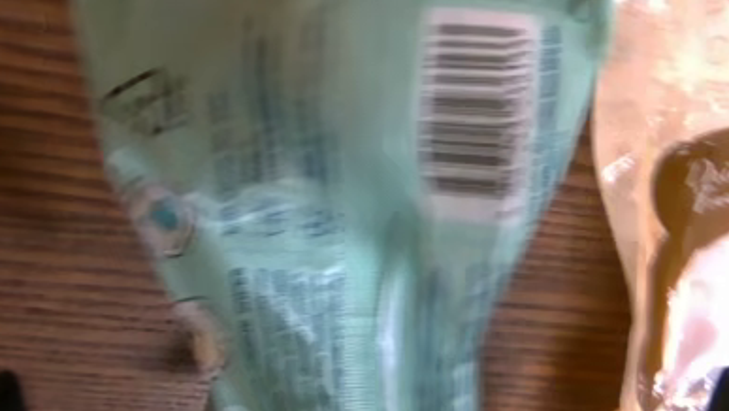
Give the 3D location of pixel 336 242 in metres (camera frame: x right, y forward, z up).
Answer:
(-0.004, 0.091, -0.005)

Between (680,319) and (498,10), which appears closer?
(498,10)

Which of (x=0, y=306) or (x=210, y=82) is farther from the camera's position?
(x=0, y=306)

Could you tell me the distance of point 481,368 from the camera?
141mm

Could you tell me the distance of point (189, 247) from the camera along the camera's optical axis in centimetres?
9.0

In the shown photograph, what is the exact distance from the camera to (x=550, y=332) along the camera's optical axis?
13.9 centimetres

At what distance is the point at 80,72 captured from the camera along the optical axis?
10.4 cm

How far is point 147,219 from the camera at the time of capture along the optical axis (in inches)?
3.52

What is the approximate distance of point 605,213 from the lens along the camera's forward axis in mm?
126

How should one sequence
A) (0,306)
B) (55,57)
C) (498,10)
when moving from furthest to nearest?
(0,306) > (55,57) > (498,10)

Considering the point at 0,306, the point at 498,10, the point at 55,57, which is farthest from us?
the point at 0,306

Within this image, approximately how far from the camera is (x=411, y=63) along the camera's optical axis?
0.272 ft

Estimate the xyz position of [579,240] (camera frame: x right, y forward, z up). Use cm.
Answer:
(4.5, 12.9, -0.7)

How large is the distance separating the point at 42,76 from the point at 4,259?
0.039 meters

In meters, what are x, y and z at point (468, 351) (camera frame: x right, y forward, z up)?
(0.016, 0.098, -0.023)

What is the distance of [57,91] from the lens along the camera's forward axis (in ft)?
0.346

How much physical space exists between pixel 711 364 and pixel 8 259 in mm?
147

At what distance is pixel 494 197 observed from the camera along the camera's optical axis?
0.289 feet

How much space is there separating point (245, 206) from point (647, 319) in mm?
86

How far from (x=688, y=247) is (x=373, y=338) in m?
0.065

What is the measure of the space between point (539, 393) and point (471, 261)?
0.232 ft

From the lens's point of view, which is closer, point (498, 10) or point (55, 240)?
point (498, 10)

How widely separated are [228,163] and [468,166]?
34 millimetres
